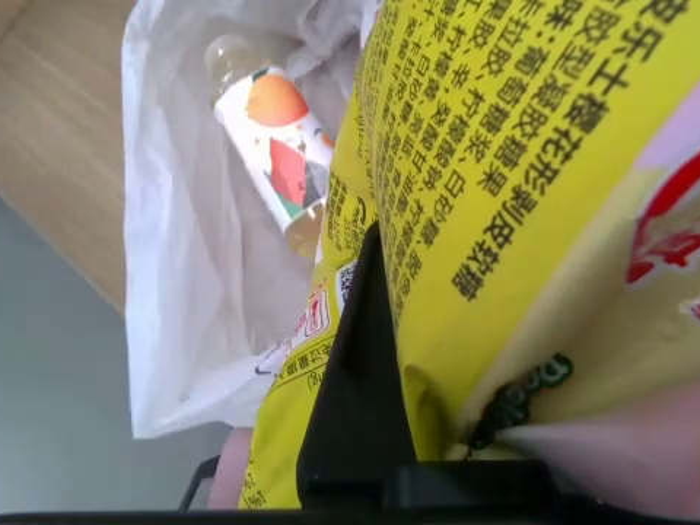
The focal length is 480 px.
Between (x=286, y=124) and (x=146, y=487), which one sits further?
(x=146, y=487)

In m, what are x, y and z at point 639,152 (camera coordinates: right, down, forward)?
(0.029, -0.011, 0.046)

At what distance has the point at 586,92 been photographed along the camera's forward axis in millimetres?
51

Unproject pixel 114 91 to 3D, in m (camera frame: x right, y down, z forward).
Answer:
(-0.227, -0.166, 0.469)

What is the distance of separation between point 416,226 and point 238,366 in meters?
0.237

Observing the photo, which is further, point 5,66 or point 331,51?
point 5,66

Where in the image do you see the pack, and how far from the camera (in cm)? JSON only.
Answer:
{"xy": [568, 190], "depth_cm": 5.2}

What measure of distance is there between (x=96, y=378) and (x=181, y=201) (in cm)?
103.5

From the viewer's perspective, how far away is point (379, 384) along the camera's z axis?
7.7cm

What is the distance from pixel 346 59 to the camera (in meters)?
0.362

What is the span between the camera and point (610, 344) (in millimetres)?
59

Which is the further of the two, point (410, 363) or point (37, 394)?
point (37, 394)

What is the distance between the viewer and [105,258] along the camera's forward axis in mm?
424

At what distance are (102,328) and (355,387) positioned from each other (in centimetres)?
127.1

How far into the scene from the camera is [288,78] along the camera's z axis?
35.5cm

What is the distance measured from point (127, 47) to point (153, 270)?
0.164 m

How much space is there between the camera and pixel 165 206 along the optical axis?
0.298 metres

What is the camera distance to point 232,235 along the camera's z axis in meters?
0.344
